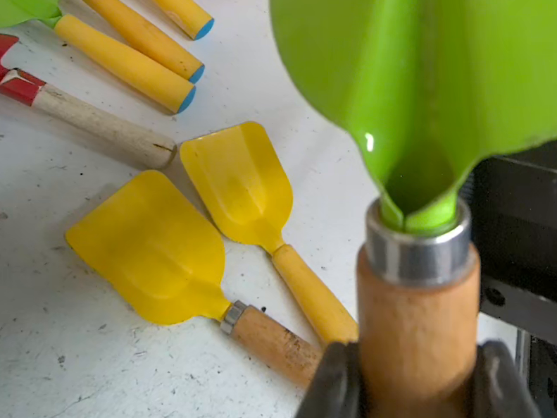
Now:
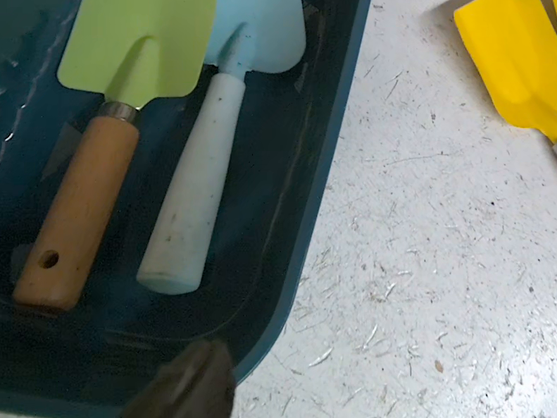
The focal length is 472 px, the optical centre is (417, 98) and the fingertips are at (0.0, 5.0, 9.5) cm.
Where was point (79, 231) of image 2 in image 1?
out of view
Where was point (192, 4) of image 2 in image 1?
out of view
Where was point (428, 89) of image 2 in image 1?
[49, 328]
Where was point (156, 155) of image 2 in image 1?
out of view
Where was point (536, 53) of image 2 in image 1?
[183, 238]
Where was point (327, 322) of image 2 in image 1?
out of view
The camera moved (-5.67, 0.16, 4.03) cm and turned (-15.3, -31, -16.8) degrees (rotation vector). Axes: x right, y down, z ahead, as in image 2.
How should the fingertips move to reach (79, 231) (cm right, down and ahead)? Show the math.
Match in image 1: out of view, so can't triangulate
Depth by eye ≈ 20.5 cm
Right of the camera ≈ -14.7 cm
Down from the camera ≈ 5.4 cm
From the fingertips = (right, down, depth) - fingertips = (-14.7, 5.4, 20.5) - (0.0, 5.0, 9.5) = (-14.7, 0.4, 11.0) cm
Between the fingers? no
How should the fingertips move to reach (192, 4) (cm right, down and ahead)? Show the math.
Match in image 1: out of view, so can't triangulate
Depth by eye ≈ 26.3 cm
Right of the camera ≈ -12.5 cm
Down from the camera ≈ -4.9 cm
From the fingertips = (right, down, depth) - fingertips = (-12.5, -4.9, 26.3) - (0.0, 5.0, 9.5) = (-12.5, -9.9, 16.8) cm
Between the fingers? no
